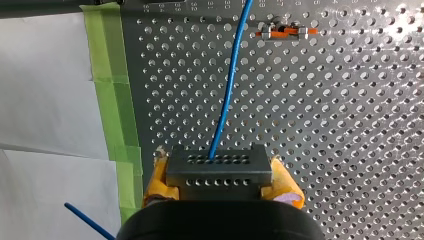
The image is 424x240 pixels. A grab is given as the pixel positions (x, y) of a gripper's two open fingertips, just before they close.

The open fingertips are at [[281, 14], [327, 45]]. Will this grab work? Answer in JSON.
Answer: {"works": false, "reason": "slips"}

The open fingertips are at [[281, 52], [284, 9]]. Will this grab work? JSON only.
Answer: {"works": true}

